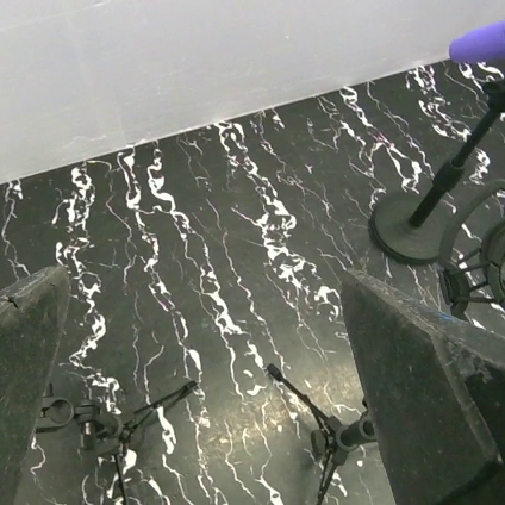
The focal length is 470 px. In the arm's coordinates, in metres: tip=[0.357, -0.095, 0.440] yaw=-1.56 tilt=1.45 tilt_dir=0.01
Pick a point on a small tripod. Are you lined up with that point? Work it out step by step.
Small tripod: at (334, 438)
Spot straight below the gripper: (208, 450)
Error right in the image ≈ 0.118 m
Error up in the image ≈ 0.001 m
Image right, in the arm's axes = (cos(yaw), sin(yaw)) = (cos(-1.56), sin(-1.56)) = (0.011, -1.000)
Image up, in the arm's axes = (-sin(yaw), cos(yaw)) = (1.000, 0.011)
Move = error right · image right + error up · image up = 0.118 · (0.011, -1.000) + 0.001 · (1.000, 0.011) = (0.002, -0.118) m
New position = tip + move = (0.357, -0.095) + (0.002, -0.118) = (0.359, -0.213) m
Length of the move = √(0.002² + (-0.118)²) = 0.118 m
Lined up (within 0.02 m)? 0.118 ≥ 0.02, so no
